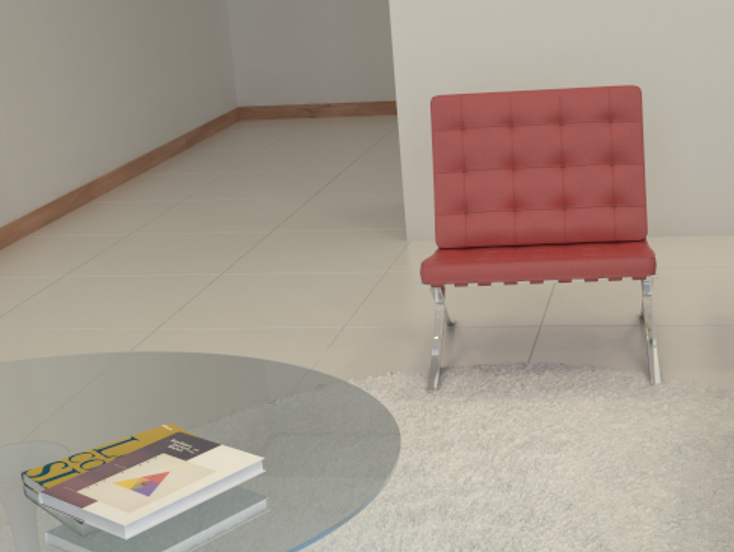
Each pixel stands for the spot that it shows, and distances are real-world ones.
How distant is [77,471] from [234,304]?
252 cm

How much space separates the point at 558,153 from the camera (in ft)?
14.2

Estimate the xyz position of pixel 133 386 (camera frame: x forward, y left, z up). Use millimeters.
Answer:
(3133, 536, -253)

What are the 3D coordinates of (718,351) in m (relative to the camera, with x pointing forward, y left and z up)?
(4.18, -1.11, -0.24)

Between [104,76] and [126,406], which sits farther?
[104,76]

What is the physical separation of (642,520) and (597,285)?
6.40 feet

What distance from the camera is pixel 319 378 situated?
3075mm

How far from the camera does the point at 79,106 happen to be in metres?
7.10

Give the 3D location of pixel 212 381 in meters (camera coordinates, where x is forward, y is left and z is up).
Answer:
(3.12, 0.35, -0.24)

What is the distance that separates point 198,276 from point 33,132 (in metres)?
1.57

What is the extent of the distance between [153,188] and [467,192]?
3.39 meters

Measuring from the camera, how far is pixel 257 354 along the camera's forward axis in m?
4.54

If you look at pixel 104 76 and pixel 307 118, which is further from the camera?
pixel 307 118

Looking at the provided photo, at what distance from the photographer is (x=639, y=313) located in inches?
178

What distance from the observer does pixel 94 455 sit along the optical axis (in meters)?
2.68

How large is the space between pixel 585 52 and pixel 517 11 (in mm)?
326

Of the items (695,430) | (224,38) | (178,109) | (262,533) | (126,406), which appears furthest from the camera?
(224,38)

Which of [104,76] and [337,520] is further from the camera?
[104,76]

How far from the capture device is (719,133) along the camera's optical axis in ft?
17.7

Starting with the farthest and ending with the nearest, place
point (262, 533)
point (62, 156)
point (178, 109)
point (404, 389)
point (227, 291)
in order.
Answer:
point (178, 109)
point (62, 156)
point (227, 291)
point (404, 389)
point (262, 533)

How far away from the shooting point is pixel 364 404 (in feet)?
9.50

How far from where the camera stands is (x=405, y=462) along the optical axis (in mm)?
3551

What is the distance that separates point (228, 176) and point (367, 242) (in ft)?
6.27
